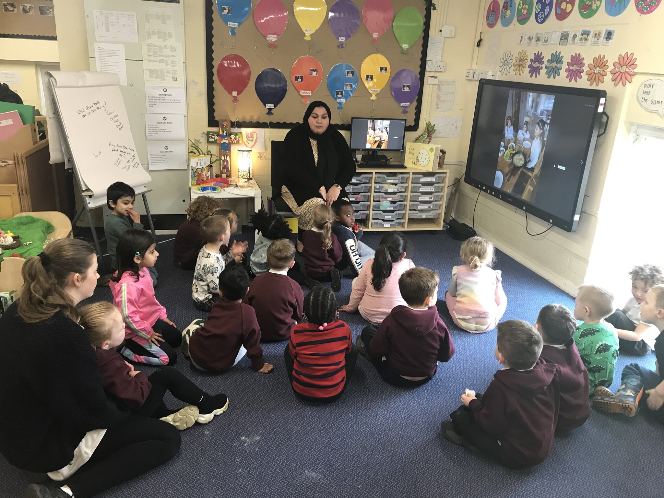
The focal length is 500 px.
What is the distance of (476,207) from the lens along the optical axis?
16.3 ft

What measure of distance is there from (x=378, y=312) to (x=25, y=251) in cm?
217

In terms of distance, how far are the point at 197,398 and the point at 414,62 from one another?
3781 mm

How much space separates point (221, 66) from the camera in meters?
4.37

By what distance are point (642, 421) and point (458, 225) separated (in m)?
2.66

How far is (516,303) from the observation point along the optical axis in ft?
11.8

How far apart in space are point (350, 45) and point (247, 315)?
10.1 feet

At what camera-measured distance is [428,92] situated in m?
4.92

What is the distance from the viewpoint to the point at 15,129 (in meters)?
3.74

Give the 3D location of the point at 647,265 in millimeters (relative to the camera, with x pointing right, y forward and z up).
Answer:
(1769, 2811, -92)

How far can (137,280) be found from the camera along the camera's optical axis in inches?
102

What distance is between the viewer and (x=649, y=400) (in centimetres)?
247

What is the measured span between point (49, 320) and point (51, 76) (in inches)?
103

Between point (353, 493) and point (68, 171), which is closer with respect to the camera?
point (353, 493)

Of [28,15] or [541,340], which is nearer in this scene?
[541,340]

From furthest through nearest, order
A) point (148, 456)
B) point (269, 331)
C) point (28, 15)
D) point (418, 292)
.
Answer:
point (28, 15) → point (269, 331) → point (418, 292) → point (148, 456)

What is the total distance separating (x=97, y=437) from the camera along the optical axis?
1816 mm

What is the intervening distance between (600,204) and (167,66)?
3579 millimetres

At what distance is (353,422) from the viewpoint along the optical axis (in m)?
2.33

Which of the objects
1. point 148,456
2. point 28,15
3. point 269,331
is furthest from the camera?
point 28,15

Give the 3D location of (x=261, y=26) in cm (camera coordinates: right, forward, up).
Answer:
(-61, 433, 192)

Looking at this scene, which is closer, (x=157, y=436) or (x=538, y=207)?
(x=157, y=436)

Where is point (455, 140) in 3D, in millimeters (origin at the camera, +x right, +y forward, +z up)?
(1266, 5152, 1116)
